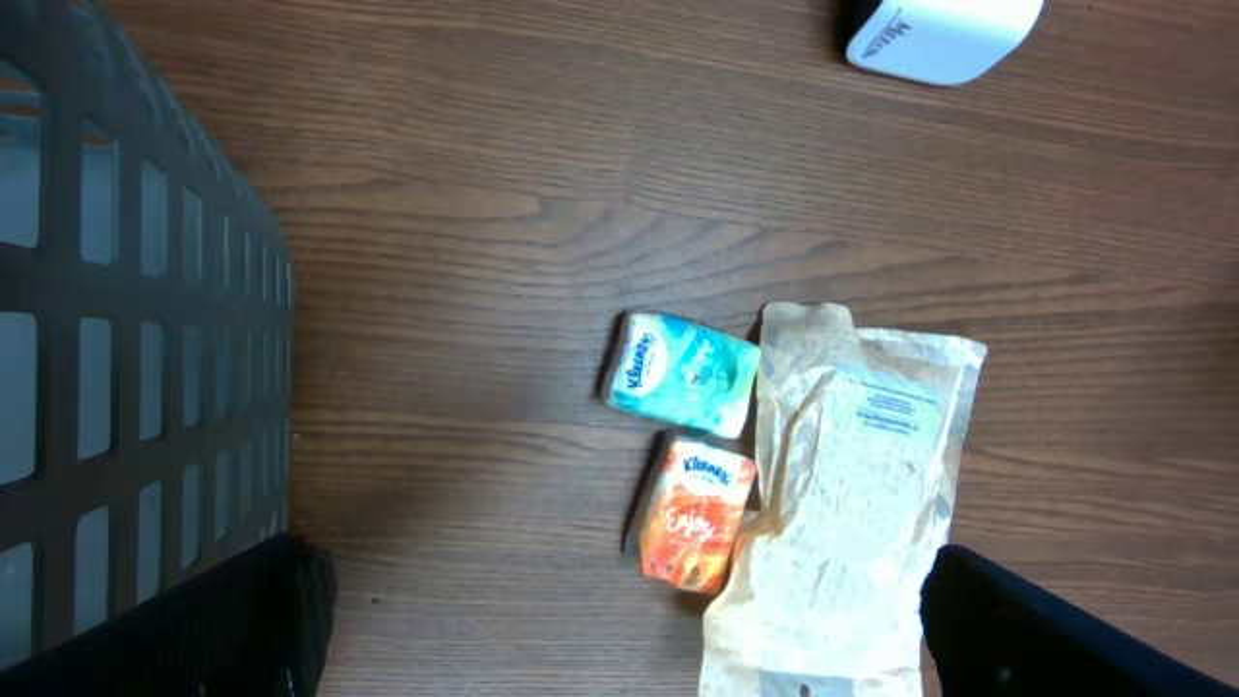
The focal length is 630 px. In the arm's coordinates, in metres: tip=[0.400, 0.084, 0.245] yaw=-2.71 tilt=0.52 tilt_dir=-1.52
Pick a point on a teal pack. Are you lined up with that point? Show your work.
Teal pack: pixel (686, 366)
Spot straight below the gripper: (525, 421)
Error right in the image: about 0.080 m
Error up in the image: about 0.030 m
Image right, in the arm's axes = (cos(yaw), sin(yaw)) = (cos(-2.71), sin(-2.71)) = (-0.908, -0.418)
Image up, in the arm's axes = (-sin(yaw), cos(yaw)) = (0.418, -0.908)
Move = error right * image right + error up * image up = 0.080 * (-0.908, -0.418) + 0.030 * (0.418, -0.908) = (-0.060, -0.061) m
New position = tip + move = (0.400, 0.084) + (-0.060, -0.061) = (0.340, 0.023) m
Length of the move = sqrt((-0.060)^2 + (-0.061)^2) = 0.086 m
Lined up (within 0.02 m)? 0.086 >= 0.02, so no
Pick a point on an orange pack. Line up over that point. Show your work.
Orange pack: pixel (686, 523)
Spot straight below the gripper: (525, 421)
Error right in the image: about 0.083 m
Error up in the image: about -0.052 m
Image right, in the arm's axes = (cos(yaw), sin(yaw)) = (cos(-2.71), sin(-2.71)) = (-0.908, -0.418)
Image up, in the arm's axes = (-sin(yaw), cos(yaw)) = (0.418, -0.908)
Move = error right * image right + error up * image up = 0.083 * (-0.908, -0.418) + (-0.052) * (0.418, -0.908) = (-0.097, 0.013) m
New position = tip + move = (0.400, 0.084) + (-0.097, 0.013) = (0.303, 0.097) m
Length of the move = sqrt((-0.097)^2 + 0.013^2) = 0.098 m
Lined up to begin with (within 0.02 m)? 0.098 >= 0.02, so no
